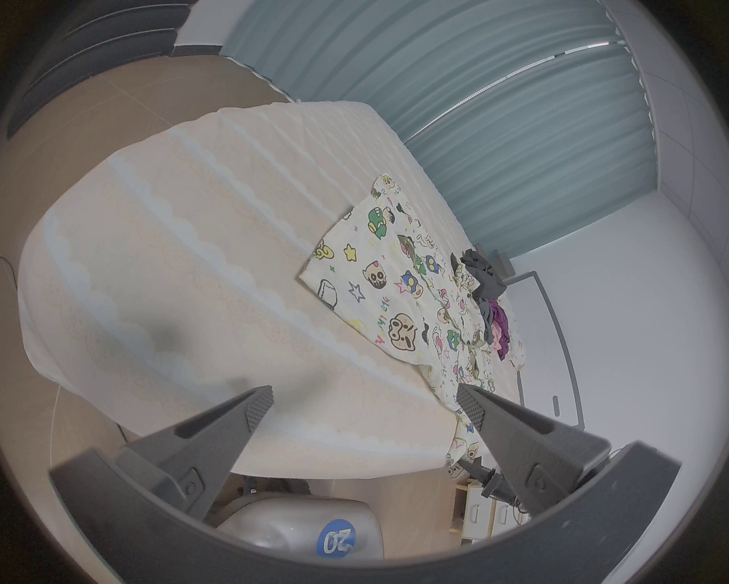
The distance from the camera to point <508, 274> comes out to 69.0 inches.
Point <389, 254> sits 12.1 inches from the camera.
Looking through the camera, point <344, 180> is about 12.4 inches away.
Point <509, 333> lies at roughly 45.3 inches from the camera.
Point <437, 435> sits 9.6 inches from the camera.
As far as I can tell, point <387, 238> is 12.1 inches from the camera.
